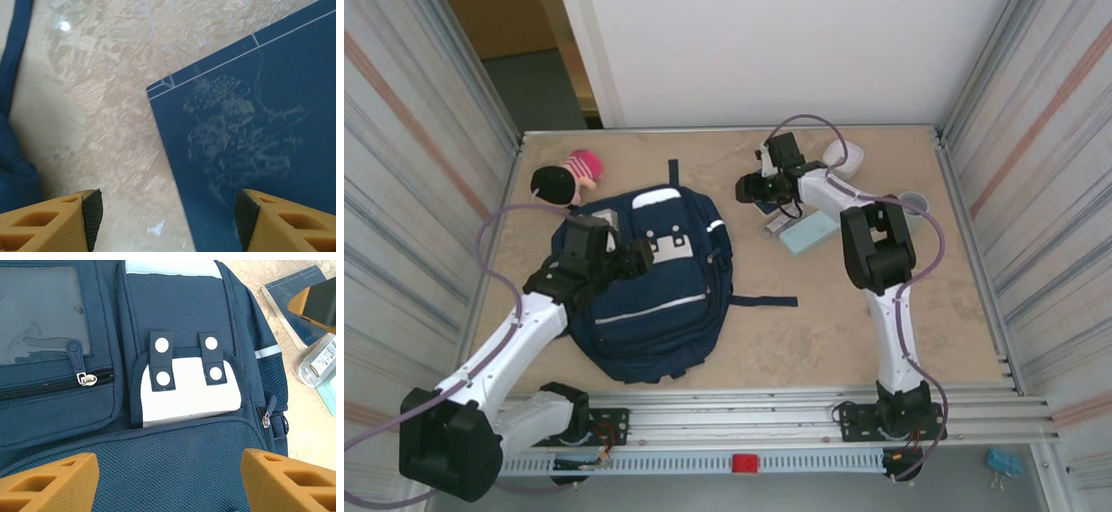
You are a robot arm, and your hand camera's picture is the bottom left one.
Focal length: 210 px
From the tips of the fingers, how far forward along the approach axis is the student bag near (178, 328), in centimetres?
14.8 centimetres
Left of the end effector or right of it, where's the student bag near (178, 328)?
right
